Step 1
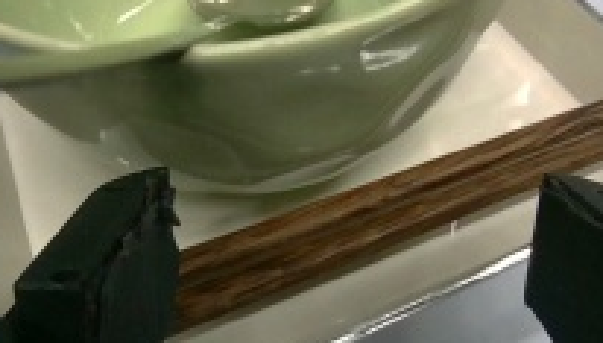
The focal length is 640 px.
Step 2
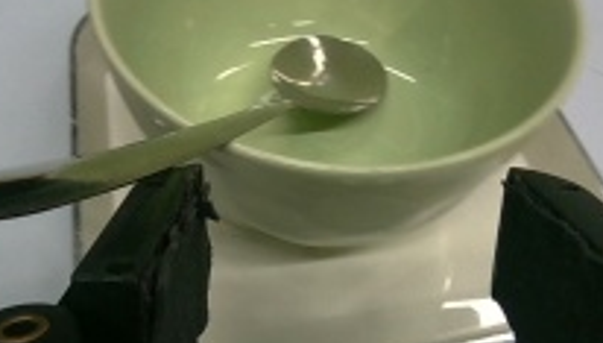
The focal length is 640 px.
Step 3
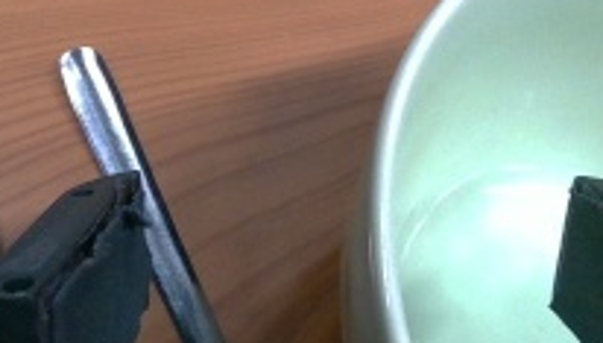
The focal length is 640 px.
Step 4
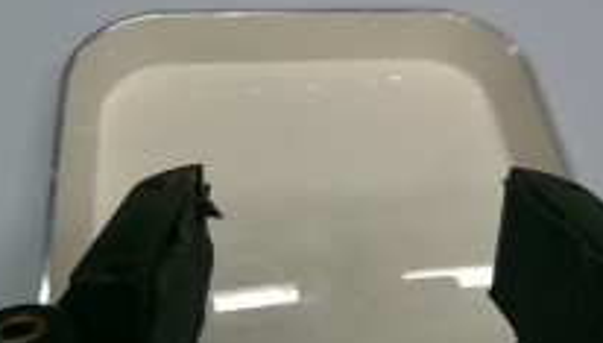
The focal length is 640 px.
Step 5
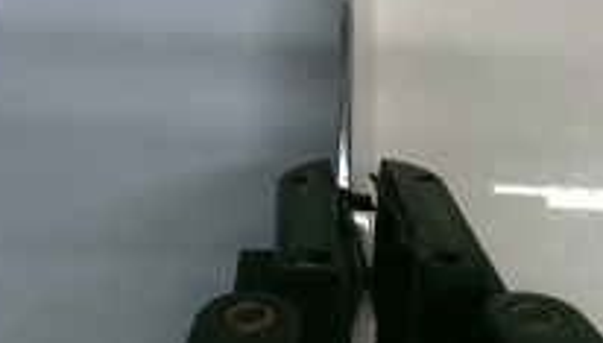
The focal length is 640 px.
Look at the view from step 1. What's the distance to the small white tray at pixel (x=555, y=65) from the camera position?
Estimated at 16.4 centimeters.
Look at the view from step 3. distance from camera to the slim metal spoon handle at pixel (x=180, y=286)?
I'd say 12.7 centimeters.
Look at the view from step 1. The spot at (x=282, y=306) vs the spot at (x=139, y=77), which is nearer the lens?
The spot at (x=139, y=77) sits closer.
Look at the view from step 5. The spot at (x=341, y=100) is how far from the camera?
Looks like 11.5 centimeters.
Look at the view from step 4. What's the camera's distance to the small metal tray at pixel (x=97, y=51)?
The depth is 21.0 centimeters.
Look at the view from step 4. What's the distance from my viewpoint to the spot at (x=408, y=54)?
23.4 centimeters or so.
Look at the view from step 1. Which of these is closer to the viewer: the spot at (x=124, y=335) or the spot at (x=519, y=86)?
The spot at (x=124, y=335) is nearer the lens.
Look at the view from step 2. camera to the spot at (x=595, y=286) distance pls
About 7.7 centimeters from the camera.
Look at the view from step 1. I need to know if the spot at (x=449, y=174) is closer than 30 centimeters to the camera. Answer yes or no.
Yes
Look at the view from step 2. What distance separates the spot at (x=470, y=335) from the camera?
The depth is 17.1 centimeters.
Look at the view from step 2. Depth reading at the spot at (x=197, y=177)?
Its depth is about 9.8 centimeters.
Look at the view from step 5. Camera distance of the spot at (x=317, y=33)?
13.1 centimeters, roughly.
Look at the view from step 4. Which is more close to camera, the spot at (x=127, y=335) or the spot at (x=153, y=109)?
Closer: the spot at (x=127, y=335)
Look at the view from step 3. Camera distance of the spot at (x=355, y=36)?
16.6 centimeters or so.
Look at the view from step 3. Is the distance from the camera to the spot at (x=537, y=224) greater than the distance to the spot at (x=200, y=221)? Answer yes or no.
Yes
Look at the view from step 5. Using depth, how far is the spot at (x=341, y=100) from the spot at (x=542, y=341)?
Roughly 6.1 centimeters.
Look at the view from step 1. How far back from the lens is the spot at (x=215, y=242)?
It's 11.2 centimeters away.
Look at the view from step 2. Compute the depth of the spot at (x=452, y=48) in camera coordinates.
Around 20.3 centimeters.
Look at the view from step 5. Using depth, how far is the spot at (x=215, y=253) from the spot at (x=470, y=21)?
Just about 7.2 centimeters.
